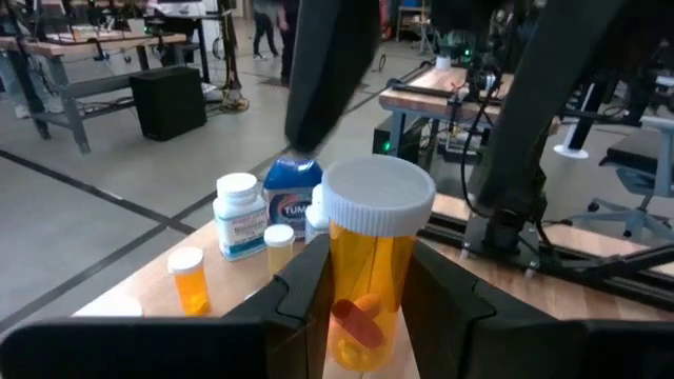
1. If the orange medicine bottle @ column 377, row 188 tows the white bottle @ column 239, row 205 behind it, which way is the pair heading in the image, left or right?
right
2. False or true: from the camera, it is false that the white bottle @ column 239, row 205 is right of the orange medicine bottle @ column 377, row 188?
true
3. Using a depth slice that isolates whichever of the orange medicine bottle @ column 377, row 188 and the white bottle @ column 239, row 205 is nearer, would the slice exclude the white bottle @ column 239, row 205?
yes
